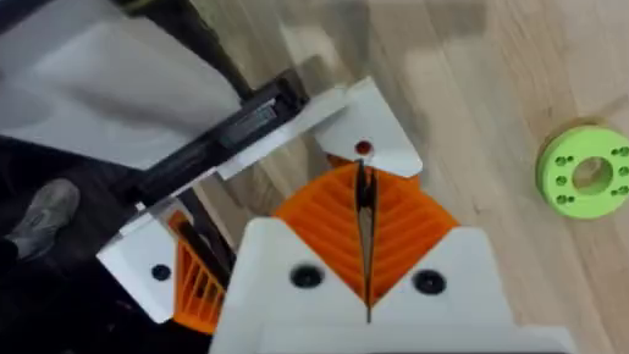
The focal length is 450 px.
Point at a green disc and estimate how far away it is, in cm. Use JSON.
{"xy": [589, 161], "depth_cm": 42.6}
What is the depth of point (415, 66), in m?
0.400
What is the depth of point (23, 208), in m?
1.420
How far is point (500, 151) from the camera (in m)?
0.425
